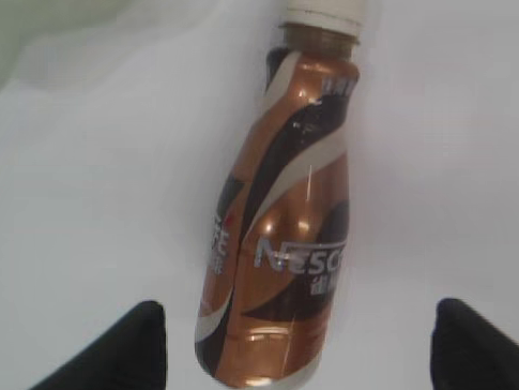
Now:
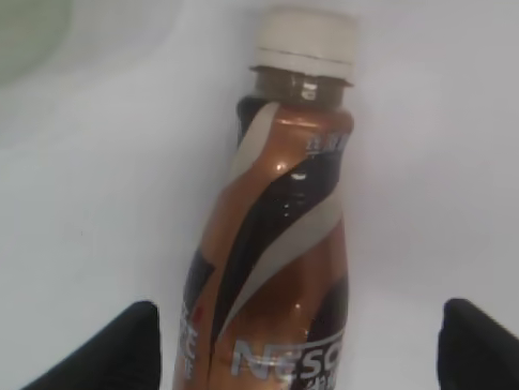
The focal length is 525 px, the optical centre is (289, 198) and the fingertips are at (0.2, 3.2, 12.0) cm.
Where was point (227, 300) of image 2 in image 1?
[253, 207]
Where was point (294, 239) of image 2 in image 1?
[308, 160]
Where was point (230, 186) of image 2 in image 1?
[259, 120]
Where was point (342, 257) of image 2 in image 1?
[345, 185]
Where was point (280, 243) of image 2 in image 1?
[297, 163]
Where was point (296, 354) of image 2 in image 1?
[306, 252]
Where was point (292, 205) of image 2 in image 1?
[307, 134]
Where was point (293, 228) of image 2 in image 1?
[307, 152]
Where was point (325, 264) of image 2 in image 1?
[331, 185]
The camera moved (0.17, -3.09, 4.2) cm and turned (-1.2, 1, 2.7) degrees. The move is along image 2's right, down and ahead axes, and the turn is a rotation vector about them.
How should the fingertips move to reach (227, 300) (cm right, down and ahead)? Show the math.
Same point in image 1: (253, 207)
Lens distortion: small
Corrected for the turn = (253, 207) rotated by (1.2, -1, -2.7) degrees = (244, 198)
Parallax in y = 198 − 300 = -102 px
Pixels from centre = 198 − 198 = 0 px
Depth = (focal length × move down − pixels from centre × move ahead) ÷ parallax = (525 × (-3.09) − 0 × 4.2) ÷ (-102) = (-1622.25 − 0) ÷ (-102) = -1622.25 ÷ (-102) = 15.9 cm
Right of the camera = (x − centre x) × depth ÷ focal length = (227 − 289) × 15.9 ÷ 525 = -1.9 cm
Down from the camera = (y − centre y) × depth ÷ focal length = (300 − 198) × 15.9 ÷ 525 = 3.1 cm
From the fingertips = (right, down, depth) − fingertips = (-1.9, 3.1, 15.9) − (0.2, 3.2, 12.0) = (-2.1, -0.1, 3.9) cm
Would closing now pinch that exact spot? no
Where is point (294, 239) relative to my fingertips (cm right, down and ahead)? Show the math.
Same point in image 1: (308, 160)
Lens distortion: small
Corrected for the turn = (308, 160) rotated by (1.2, -1, -2.7) degrees = (297, 148)
Parallax in y = 148 − 239 = -91 px
Pixels from centre = 148 − 198 = -50 px
Depth = (focal length × move down − pixels from centre × move ahead) ÷ parallax = (525 × (-3.09) − (-50) × 4.2) ÷ (-91) = (-1622.25 − (-210)) ÷ (-91) = -1412.25 ÷ (-91) = 15.5 cm
Right of the camera = (x − centre x) × depth ÷ focal length = (294 − 289) × 15.5 ÷ 525 = 0.1 cm
Down from the camera = (y − centre y) × depth ÷ focal length = (239 − 198) × 15.5 ÷ 525 = 1.2 cm
From the fingertips = (right, down, depth) − fingertips = (0.1, 1.2, 15.5) − (0.2, 3.2, 12.0) = (-0.1, -2.0, 3.5) cm
Would closing now pinch that exact spot? no
